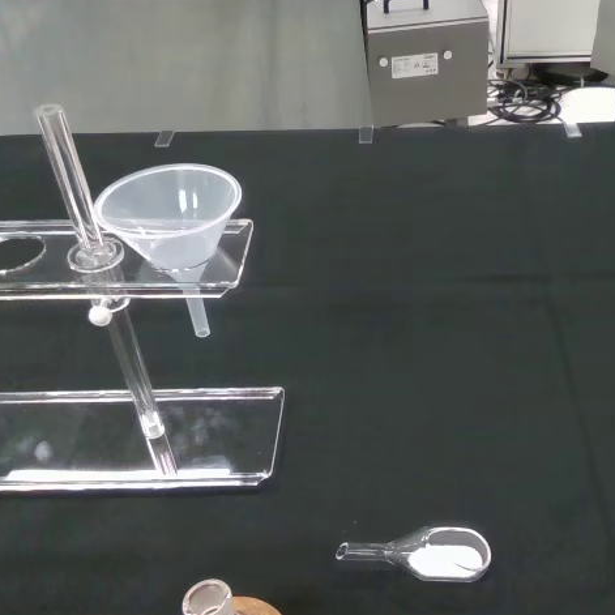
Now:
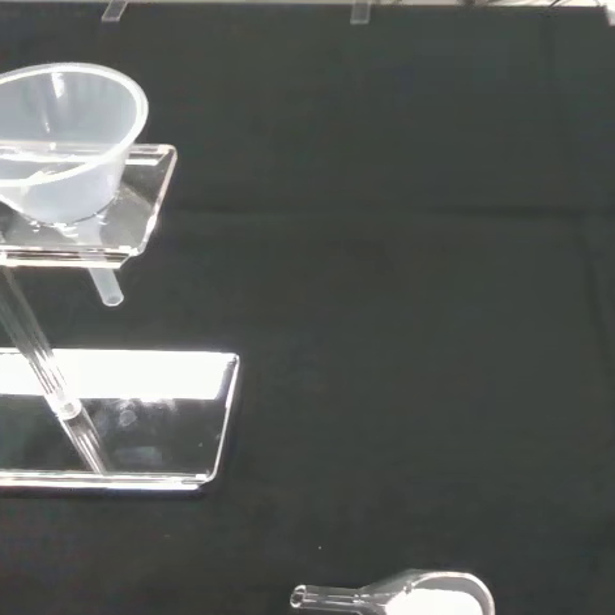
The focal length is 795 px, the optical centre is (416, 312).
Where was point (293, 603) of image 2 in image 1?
[337, 556]
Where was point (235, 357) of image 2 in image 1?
[281, 390]
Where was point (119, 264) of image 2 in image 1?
[220, 295]
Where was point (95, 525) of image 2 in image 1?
[180, 512]
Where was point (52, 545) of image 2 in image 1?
[148, 527]
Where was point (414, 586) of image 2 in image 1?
[428, 539]
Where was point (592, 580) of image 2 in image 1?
[564, 537]
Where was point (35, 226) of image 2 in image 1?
[158, 271]
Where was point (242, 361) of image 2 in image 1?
[286, 393]
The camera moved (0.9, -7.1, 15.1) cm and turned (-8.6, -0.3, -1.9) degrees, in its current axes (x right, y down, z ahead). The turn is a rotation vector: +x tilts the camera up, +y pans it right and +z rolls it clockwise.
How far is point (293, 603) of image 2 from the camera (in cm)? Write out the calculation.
Match in image 1: (337, 556)
Lens distortion: small
Without the rotation = (337, 556) rotated by (8.6, 0.3, 1.9) degrees = (338, 428)
Disparity in y = 428 − 603 = -175 px
Pixels from centre = 428 − 312 = 116 px
Depth = (focal length × move down − pixels from centre × move ahead) / disparity = (795 × (-7.1) − 116 × 15.1) / (-175) = (-5644.5 − 1751.6) / (-175) = -7396.1 / (-175) = 42.3 cm
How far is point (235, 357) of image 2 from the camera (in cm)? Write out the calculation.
Match in image 1: (281, 390)
Lens distortion: small
Without the rotation = (281, 390) rotated by (8.6, 0.3, 1.9) degrees = (285, 266)
Disparity in y = 266 − 357 = -91 px
Pixels from centre = 266 − 312 = -46 px
Depth = (focal length × move down − pixels from centre × move ahead) / disparity = (795 × (-7.1) − (-46) × 15.1) / (-91) = (-5644.5 − (-694.6)) / (-91) = -4949.9 / (-91) = 54.4 cm
